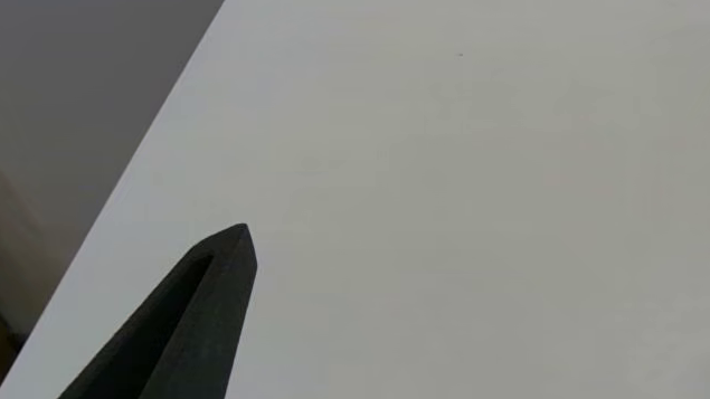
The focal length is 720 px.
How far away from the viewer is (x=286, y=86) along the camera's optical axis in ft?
1.778

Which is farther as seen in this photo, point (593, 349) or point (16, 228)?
point (16, 228)

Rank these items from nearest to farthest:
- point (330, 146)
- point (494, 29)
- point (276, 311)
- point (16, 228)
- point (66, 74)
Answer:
1. point (276, 311)
2. point (330, 146)
3. point (494, 29)
4. point (66, 74)
5. point (16, 228)

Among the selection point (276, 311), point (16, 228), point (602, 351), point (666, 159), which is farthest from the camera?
point (16, 228)

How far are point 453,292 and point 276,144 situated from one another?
0.178 m

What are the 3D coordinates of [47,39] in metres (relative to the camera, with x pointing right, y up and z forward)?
(-0.331, 0.173, 0.887)

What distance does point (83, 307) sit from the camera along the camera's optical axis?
0.401 meters

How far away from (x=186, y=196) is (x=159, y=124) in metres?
0.089

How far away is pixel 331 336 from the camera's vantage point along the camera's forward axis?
0.358m

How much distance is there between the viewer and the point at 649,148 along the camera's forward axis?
1.413ft

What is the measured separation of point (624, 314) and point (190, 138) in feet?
1.015

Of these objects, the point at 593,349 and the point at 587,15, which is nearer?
the point at 593,349

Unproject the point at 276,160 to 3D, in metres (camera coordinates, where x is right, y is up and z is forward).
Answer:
(-0.047, 0.024, 0.477)

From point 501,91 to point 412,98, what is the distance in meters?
0.062

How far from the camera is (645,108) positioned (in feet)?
1.521

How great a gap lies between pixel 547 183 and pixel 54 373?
279 mm

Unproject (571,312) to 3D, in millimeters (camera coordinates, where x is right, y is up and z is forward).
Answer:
(108, -56, 344)

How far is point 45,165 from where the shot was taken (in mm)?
1025

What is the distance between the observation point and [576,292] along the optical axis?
353 millimetres

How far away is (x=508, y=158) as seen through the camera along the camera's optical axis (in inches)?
17.52

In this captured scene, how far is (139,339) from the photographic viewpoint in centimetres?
9.7

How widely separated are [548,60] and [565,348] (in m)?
0.263

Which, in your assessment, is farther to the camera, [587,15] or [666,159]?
[587,15]
